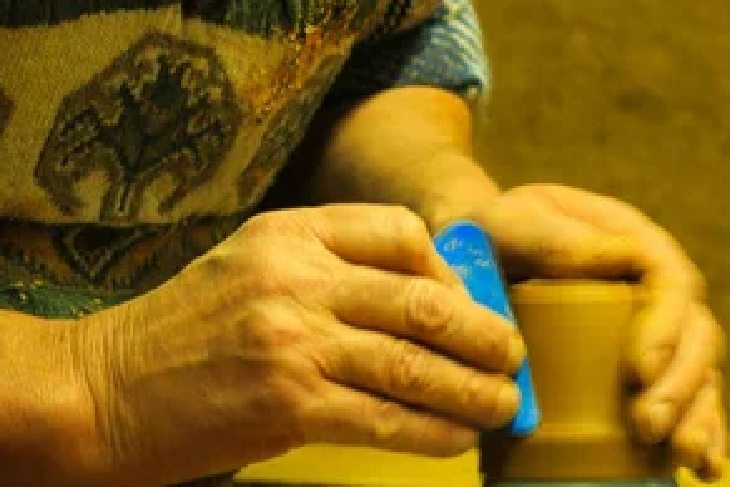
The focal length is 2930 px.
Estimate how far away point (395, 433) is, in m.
0.956
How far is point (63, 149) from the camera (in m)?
1.013
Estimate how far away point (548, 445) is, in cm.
98.4
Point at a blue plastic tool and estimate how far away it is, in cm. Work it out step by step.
Location: (492, 297)
Endpoints: (460, 222), (533, 430)
Size in pixels = √((533 - 460)² + (430 - 222)²) = 220 px
Physical size ≈ 7.4 cm
Distance = focal length × physical size / size in pixels = 2930 × 7.4 / 220 = 98.6 cm
